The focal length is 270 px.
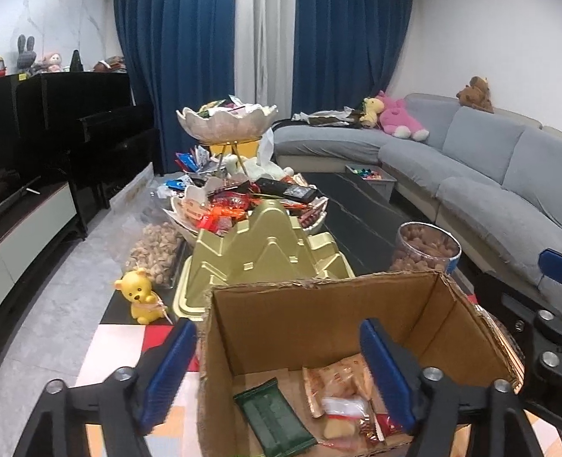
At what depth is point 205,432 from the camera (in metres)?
0.11

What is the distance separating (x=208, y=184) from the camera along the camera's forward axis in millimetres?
550

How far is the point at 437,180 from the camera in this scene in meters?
1.15

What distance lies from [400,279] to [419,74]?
2.95 metres

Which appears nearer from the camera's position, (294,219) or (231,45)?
(294,219)

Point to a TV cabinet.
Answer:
(1, 252)

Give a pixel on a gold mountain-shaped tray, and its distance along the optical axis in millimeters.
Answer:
[268, 252], 250 millimeters

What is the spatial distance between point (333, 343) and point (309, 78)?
2.55m

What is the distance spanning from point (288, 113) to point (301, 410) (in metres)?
2.53

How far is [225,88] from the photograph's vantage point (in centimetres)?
215.1

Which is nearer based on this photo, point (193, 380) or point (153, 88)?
point (193, 380)

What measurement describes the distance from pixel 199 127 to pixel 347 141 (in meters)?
1.52

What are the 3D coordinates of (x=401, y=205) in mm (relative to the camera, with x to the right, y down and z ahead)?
(817, -170, 1670)

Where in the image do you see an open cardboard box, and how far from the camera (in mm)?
[303, 316], 236 mm

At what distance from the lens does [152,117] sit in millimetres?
2208

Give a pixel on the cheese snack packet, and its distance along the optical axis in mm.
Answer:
(339, 415), 220 mm

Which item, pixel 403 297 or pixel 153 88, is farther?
pixel 153 88

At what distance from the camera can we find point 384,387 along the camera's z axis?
7.8 cm

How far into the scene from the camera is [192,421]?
0.23m

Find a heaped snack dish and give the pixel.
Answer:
(247,204)

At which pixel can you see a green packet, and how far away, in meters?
(277, 420), 0.219 meters

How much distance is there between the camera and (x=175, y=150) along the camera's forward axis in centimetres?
232.5

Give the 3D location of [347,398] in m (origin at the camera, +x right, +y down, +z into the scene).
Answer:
(0.072, 0.178, 0.232)
